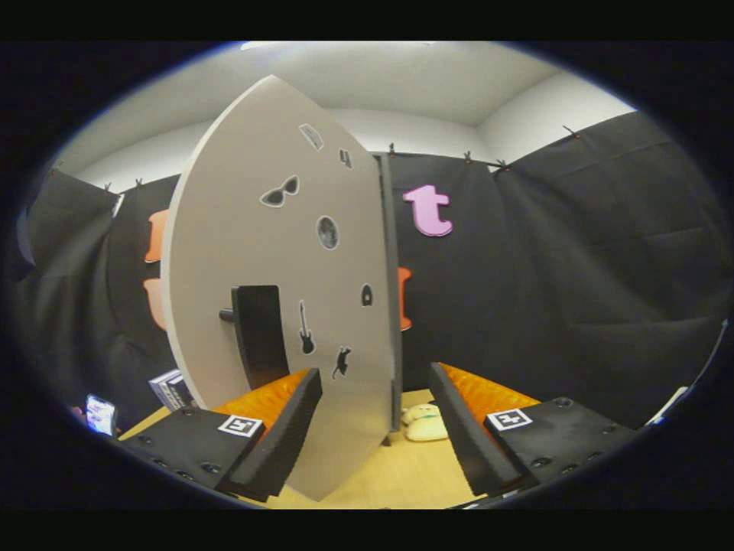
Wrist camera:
The point at (183, 396) lies at roughly 0.60 m from the camera.
The point at (490, 299) lies at roughly 0.97 m from the camera.
The point at (511, 299) lies at roughly 0.99 m from the camera.
The point at (498, 357) lies at roughly 0.95 m from the camera.
The point at (472, 171) lies at roughly 1.03 m from the camera.
The point at (183, 421) lies at roughly 0.06 m from the camera.
